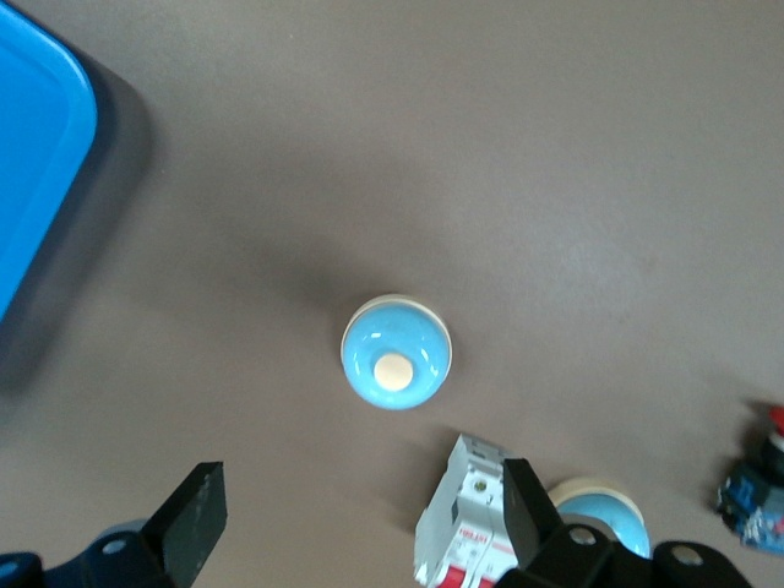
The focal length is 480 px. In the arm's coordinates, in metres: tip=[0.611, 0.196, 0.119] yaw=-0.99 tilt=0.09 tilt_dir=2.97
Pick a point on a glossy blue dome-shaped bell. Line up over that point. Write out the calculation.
Glossy blue dome-shaped bell: pixel (396, 349)
Spot straight below the gripper: (382, 384)
Offset right in the picture: about 0.007 m
Offset up in the picture: about 0.017 m
Picture right, in the arm's axes = (cos(yaw), sin(yaw)) = (cos(-0.99), sin(-0.99)) = (0.549, -0.836)
Picture up, in the arm's axes = (-sin(yaw), cos(yaw)) = (0.836, 0.549)
Move = offset right * picture right + offset up * picture up = 0.007 * (0.549, -0.836) + 0.017 * (0.836, 0.549) = (0.018, 0.003) m
Target = tip + move = (0.611, 0.196) + (0.018, 0.003) = (0.629, 0.199) m
Length of the move = sqrt(0.018^2 + 0.003^2) = 0.018 m
Lined up before moving (within 0.02 m)? 0.018 < 0.02, so yes
